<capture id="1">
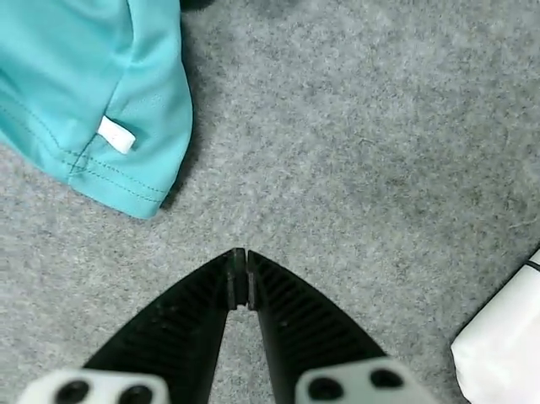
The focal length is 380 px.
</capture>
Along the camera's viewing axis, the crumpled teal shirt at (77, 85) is 178 millimeters out.
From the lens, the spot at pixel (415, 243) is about 233 millimeters away.
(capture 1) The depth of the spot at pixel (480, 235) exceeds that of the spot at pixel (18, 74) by 50 millimeters.
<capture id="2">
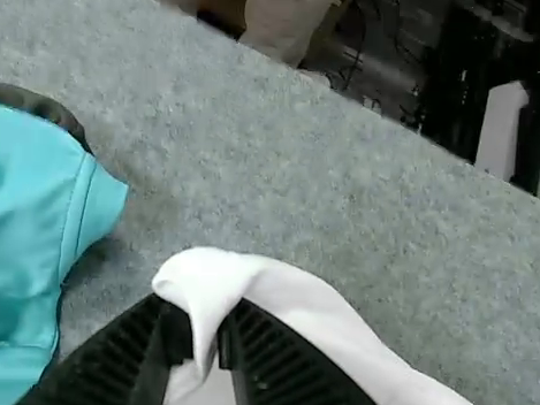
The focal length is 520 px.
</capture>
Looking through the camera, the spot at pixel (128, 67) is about 350 millimeters away.
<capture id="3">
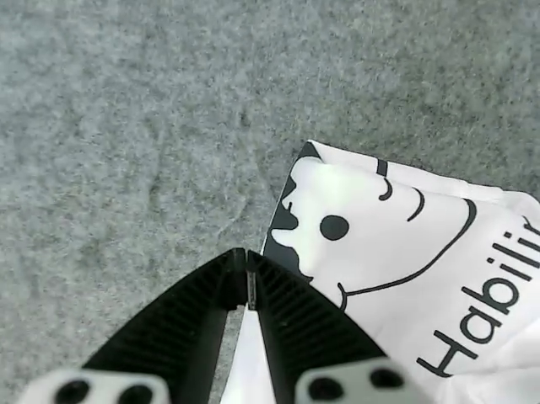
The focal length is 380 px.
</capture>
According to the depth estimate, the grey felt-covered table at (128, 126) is 158 millimeters from the camera.
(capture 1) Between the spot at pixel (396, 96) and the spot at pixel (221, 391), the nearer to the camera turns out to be the spot at pixel (396, 96).
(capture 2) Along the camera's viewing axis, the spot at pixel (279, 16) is 700 millimeters out.
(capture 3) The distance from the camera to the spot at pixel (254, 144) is 162 millimeters.
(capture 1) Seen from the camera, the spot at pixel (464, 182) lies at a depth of 225 millimeters.
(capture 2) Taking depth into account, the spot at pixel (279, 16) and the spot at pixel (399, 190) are 408 millimeters apart.
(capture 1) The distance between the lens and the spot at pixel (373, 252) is 234 millimeters.
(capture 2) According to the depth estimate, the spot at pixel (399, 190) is 376 millimeters from the camera.
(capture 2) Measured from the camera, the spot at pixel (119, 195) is 269 millimeters away.
